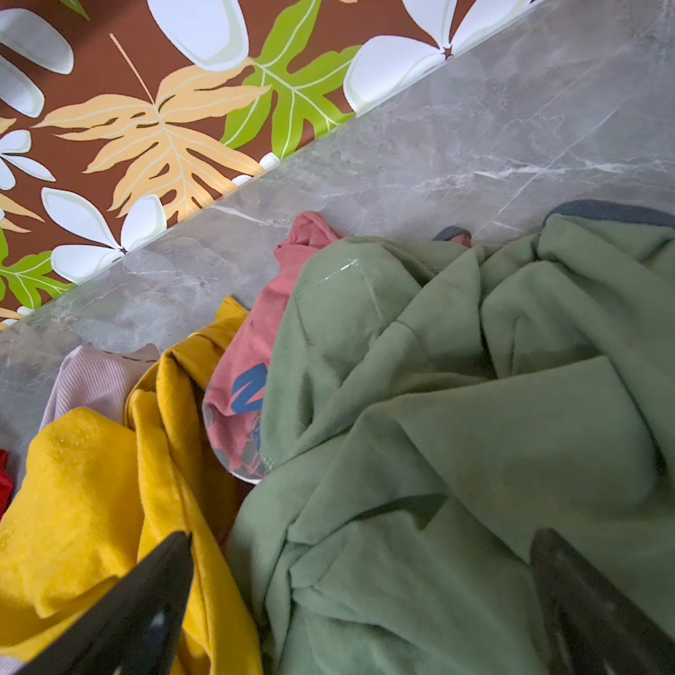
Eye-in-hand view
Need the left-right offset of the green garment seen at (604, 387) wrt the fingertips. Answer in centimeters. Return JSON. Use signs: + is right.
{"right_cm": 8.7}
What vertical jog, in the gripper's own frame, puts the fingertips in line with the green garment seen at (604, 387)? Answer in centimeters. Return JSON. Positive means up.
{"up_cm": 1.3}
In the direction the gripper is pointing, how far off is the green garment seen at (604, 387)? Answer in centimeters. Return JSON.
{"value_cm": 4.7}
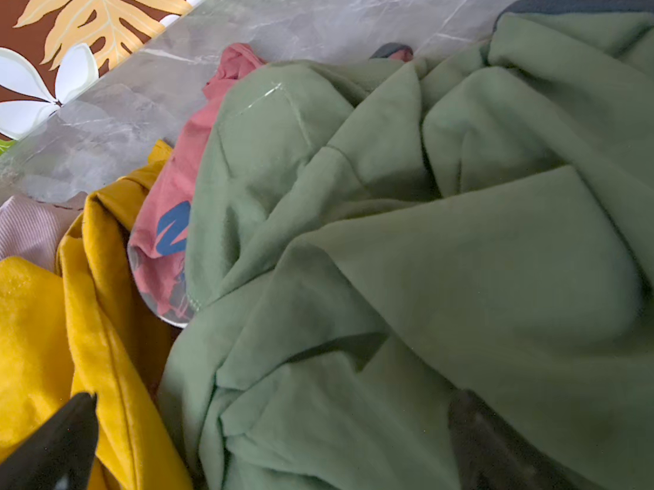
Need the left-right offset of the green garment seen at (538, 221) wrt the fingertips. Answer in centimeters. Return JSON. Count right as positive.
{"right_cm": 7.9}
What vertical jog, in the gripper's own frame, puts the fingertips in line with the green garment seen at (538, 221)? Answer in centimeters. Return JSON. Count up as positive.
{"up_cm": 2.8}
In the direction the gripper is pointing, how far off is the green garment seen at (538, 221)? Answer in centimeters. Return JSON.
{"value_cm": 3.6}
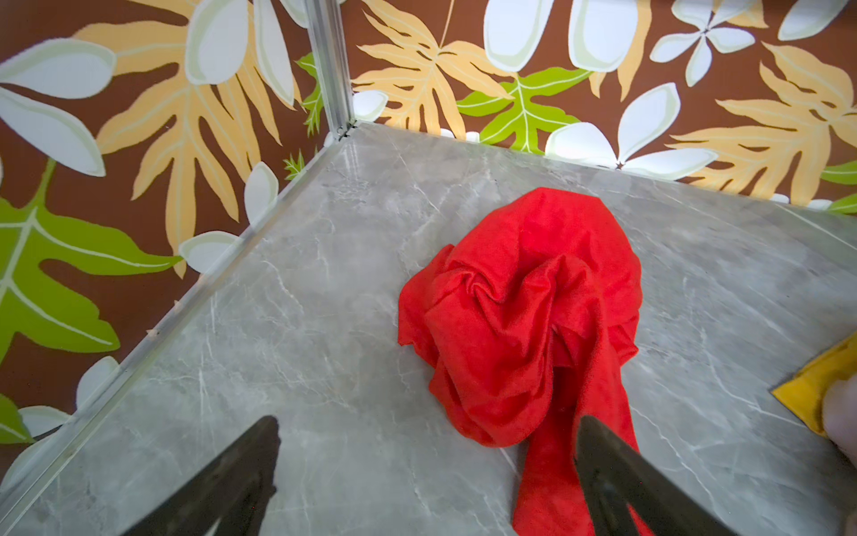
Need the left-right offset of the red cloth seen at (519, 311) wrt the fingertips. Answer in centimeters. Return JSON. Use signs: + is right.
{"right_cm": 6.7}
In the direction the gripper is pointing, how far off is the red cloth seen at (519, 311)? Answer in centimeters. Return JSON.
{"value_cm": 11.3}
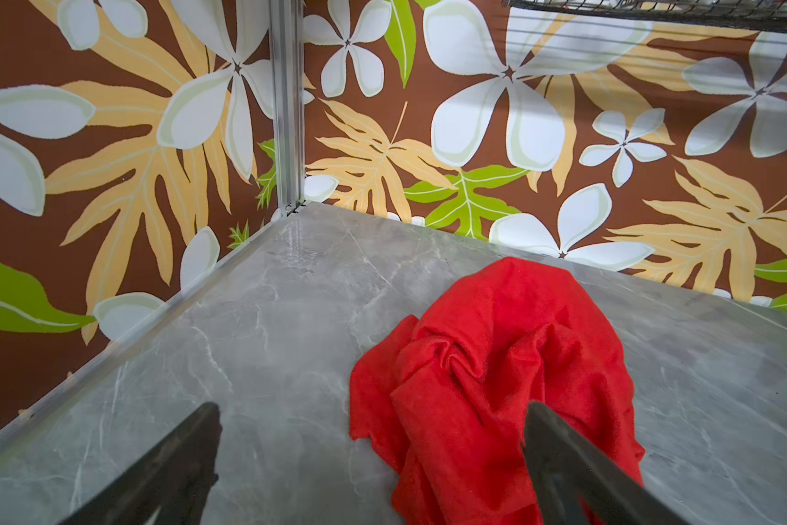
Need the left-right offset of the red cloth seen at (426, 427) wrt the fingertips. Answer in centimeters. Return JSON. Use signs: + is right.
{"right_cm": 3.2}
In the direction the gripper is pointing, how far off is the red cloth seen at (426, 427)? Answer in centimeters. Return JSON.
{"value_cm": 5.0}
